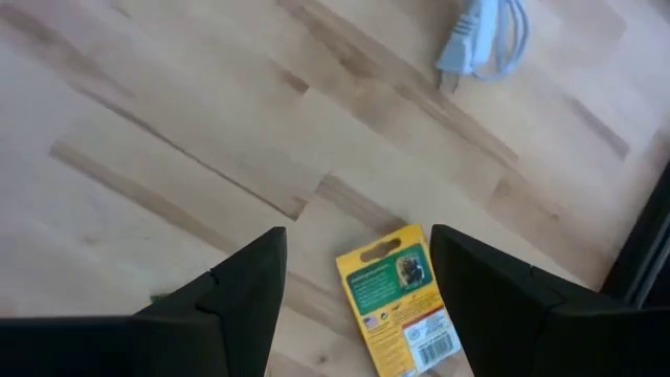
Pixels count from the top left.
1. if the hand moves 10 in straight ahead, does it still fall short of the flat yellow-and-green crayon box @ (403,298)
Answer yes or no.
no
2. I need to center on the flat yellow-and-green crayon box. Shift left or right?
right
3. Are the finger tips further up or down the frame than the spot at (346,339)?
up
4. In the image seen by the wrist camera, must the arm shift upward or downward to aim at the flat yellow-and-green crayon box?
down
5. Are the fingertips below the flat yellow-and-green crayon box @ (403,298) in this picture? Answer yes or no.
no
